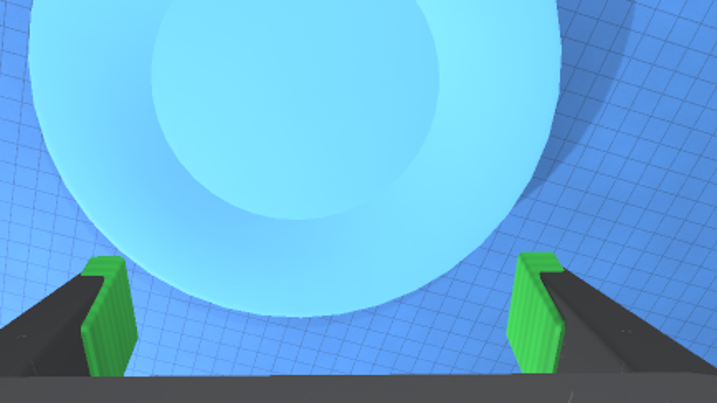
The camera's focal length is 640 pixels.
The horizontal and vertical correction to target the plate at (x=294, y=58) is 1.0 centimetres to the left and 0.0 centimetres up.
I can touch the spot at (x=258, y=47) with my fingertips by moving 2.5 centimetres to the left, 0.5 centimetres up and 17.8 centimetres forward.
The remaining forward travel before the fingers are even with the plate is 17.8 centimetres.
